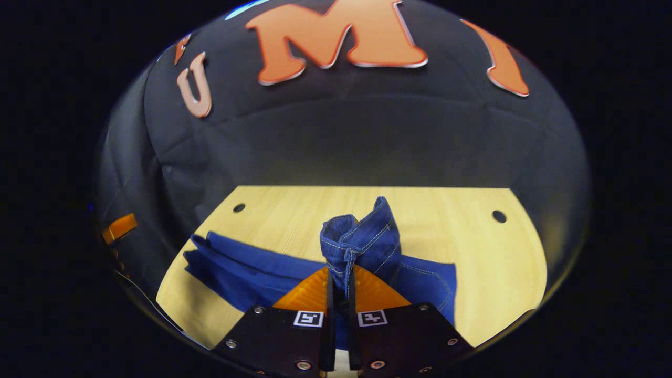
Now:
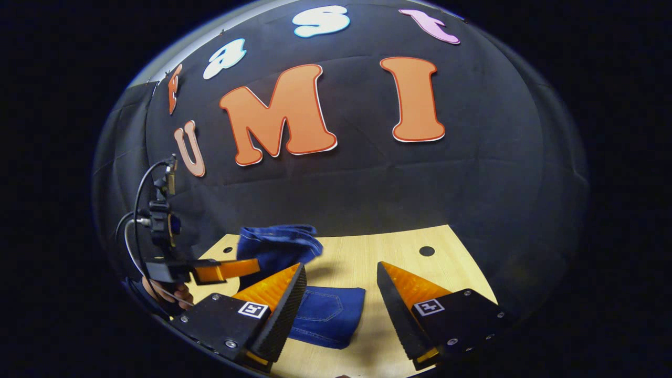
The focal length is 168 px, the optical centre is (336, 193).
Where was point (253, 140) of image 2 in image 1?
[293, 49]
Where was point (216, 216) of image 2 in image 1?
[225, 164]
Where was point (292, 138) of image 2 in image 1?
[359, 45]
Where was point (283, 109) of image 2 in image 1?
[348, 16]
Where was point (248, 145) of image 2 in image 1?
[282, 56]
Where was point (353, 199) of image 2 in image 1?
[432, 137]
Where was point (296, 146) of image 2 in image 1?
[365, 54]
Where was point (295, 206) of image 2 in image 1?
[347, 142]
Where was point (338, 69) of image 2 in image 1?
out of view
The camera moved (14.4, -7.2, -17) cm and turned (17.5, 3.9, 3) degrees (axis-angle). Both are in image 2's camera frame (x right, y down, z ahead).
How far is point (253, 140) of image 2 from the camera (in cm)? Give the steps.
In image 1: (293, 49)
Lens distortion: too large to triangulate
Depth by eye ~ 48.2 cm
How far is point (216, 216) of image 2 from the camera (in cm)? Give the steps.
In image 1: (225, 164)
Lens distortion: too large to triangulate
Depth by eye ~ 73.6 cm
